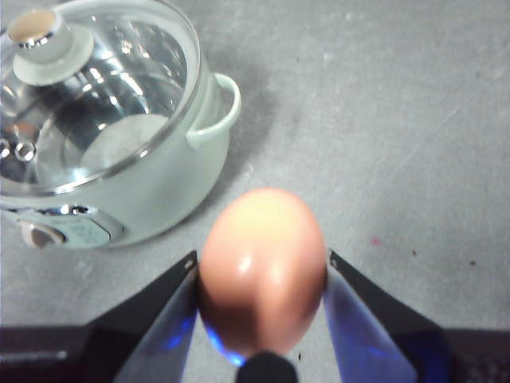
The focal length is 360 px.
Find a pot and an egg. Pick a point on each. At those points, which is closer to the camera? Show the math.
Pot: pixel (115, 121), depth ≈ 43.9 cm
Egg: pixel (263, 265), depth ≈ 10.0 cm
Compare the depths: 10.0 < 43.9
Answer: egg
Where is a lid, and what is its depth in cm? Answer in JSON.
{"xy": [100, 76], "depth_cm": 40.8}
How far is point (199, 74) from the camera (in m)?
0.323
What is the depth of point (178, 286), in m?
0.100
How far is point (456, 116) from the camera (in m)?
0.422
